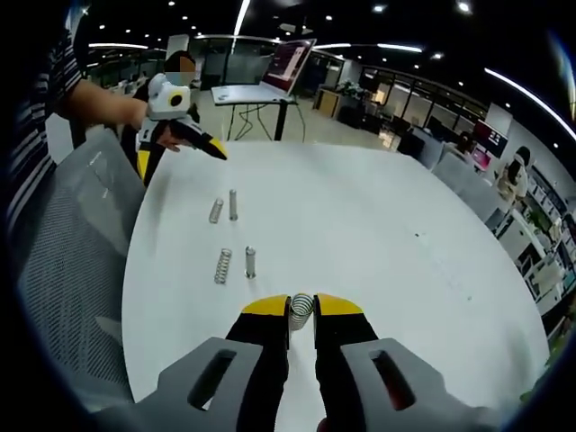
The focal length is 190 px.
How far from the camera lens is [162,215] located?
11.46 inches

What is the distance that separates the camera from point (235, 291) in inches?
8.99

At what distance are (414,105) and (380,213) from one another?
5658 millimetres

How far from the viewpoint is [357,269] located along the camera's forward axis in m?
0.294

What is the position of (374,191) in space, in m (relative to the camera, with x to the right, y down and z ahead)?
(0.226, -0.064, 0.511)

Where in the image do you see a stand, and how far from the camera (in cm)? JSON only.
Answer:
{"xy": [281, 117], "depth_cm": 80.3}

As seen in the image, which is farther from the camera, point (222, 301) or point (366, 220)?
point (366, 220)

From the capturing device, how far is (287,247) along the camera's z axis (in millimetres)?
303

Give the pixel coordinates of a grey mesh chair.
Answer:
(82, 234)

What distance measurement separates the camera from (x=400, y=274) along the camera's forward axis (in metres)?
0.299

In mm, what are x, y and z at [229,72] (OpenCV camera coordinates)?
(-1826, -3933, 4019)

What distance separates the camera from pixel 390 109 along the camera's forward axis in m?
4.644

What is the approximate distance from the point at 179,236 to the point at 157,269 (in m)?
0.070

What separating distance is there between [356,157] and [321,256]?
1.678ft

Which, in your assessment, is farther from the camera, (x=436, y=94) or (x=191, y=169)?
(x=436, y=94)

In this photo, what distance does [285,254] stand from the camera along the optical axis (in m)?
0.292

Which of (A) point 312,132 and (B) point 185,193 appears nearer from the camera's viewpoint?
(B) point 185,193

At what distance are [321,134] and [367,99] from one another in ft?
8.011

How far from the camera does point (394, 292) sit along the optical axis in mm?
269
